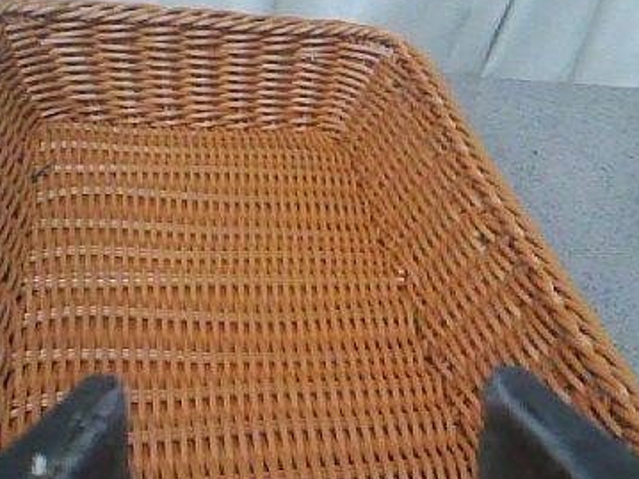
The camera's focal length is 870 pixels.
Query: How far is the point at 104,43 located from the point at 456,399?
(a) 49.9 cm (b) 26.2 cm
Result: b
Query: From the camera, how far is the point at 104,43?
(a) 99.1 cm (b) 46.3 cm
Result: b
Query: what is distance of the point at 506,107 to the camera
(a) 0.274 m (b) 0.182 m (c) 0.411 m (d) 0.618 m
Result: d
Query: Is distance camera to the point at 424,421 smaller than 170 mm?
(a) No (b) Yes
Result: a
